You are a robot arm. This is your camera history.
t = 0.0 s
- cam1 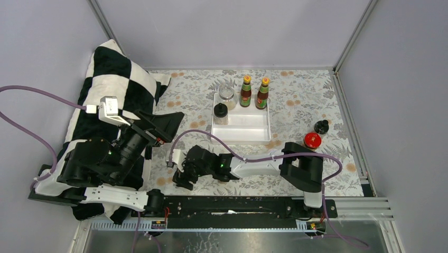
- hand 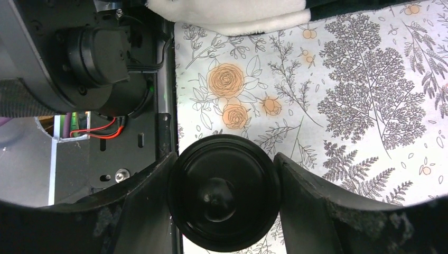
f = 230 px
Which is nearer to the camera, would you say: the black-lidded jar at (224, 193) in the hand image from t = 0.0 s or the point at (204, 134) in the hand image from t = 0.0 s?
In the comparison between the black-lidded jar at (224, 193) in the hand image from t = 0.0 s and the point at (204, 134) in the hand image from t = 0.0 s, the closer to the camera is the black-lidded jar at (224, 193) in the hand image from t = 0.0 s.

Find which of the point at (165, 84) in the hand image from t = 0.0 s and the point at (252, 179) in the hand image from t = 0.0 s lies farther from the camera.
Between the point at (252, 179) in the hand image from t = 0.0 s and the point at (165, 84) in the hand image from t = 0.0 s, the one that lies farther from the camera is the point at (165, 84) in the hand image from t = 0.0 s.

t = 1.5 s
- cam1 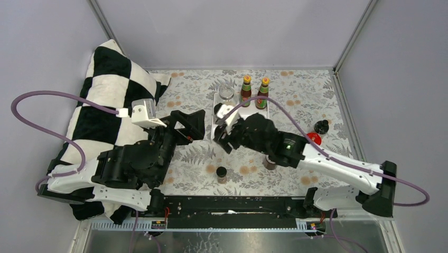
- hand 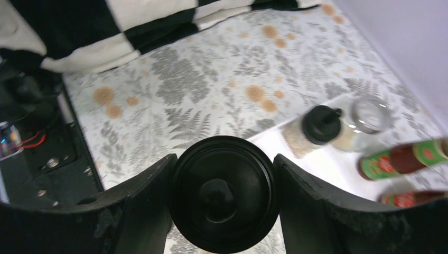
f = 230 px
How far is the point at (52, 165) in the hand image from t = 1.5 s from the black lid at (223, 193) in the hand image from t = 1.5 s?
Taking depth into account, the point at (52, 165) in the hand image from t = 1.5 s and the black lid at (223, 193) in the hand image from t = 1.5 s are 39.1 centimeters apart.

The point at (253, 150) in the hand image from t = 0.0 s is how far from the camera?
The camera sees the point at (253, 150) in the hand image from t = 0.0 s at a depth of 12.2 centimeters.

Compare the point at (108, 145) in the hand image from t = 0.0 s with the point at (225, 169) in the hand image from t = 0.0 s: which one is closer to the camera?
Of the point at (108, 145) in the hand image from t = 0.0 s and the point at (225, 169) in the hand image from t = 0.0 s, the one in front from the camera's view is the point at (225, 169) in the hand image from t = 0.0 s.

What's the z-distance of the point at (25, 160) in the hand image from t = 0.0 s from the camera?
The point at (25, 160) in the hand image from t = 0.0 s is at a depth of 24.0 centimeters.

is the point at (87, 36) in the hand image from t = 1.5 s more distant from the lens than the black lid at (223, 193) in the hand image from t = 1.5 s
yes

